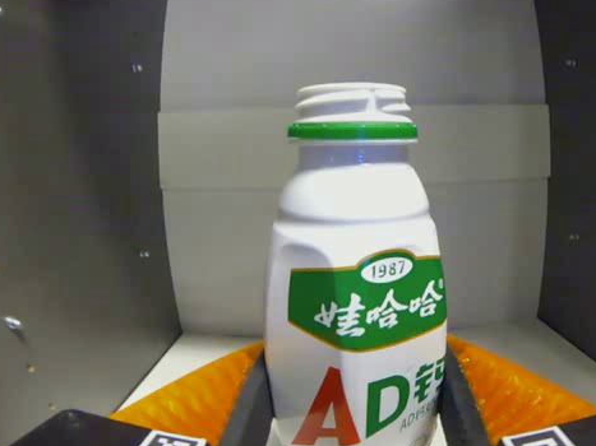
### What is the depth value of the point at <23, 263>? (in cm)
17.6cm

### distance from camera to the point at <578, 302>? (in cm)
27.5cm

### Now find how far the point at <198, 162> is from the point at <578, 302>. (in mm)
345mm

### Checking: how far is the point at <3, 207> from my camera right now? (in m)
0.160m

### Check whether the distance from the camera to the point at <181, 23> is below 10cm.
no

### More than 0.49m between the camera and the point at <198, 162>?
no

